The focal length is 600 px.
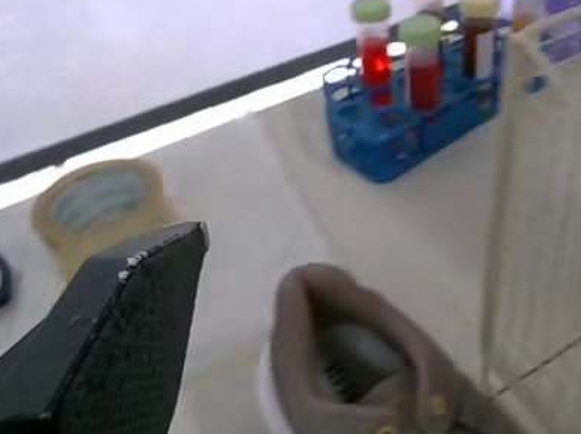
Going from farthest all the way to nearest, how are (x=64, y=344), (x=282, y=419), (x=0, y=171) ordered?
(x=0, y=171) → (x=282, y=419) → (x=64, y=344)

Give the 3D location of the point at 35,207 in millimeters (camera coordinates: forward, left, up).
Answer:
(471, 194, 8)

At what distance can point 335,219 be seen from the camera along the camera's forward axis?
0.480m

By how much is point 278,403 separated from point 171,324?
191 mm

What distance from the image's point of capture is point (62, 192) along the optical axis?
1.601 feet

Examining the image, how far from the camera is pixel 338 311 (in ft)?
0.989

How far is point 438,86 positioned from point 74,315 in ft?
1.490

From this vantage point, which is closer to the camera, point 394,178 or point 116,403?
point 116,403

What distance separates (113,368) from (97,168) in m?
0.457

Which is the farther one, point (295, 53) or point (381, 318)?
point (295, 53)

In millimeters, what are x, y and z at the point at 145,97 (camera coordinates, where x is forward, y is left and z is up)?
(690, 165, 137)

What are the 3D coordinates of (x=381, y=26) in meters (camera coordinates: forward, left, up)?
(0.500, -0.077, 0.165)

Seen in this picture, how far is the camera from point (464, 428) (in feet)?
0.809

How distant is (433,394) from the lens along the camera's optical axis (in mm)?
248

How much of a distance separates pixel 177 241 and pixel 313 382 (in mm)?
194

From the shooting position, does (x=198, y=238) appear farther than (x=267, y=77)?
No

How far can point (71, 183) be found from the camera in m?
0.493

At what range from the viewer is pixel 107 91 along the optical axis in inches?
26.13

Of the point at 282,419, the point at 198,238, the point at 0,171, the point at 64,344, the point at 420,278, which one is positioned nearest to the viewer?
the point at 64,344

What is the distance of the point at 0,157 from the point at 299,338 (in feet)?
1.607

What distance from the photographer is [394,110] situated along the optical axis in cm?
49.6

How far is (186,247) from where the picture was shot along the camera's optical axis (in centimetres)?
9.3

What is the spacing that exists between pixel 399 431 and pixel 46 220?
33.5 cm
